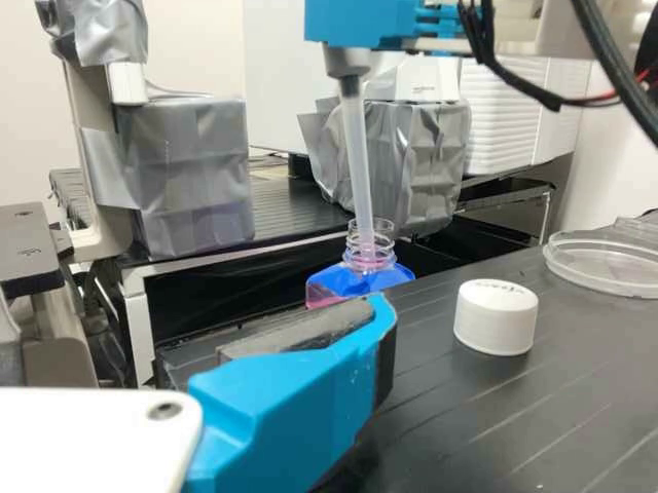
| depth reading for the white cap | 0.219 m |
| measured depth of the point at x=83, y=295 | 0.400 m |
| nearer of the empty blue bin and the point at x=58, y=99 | no empty blue bin visible |
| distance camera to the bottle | 0.317 m |
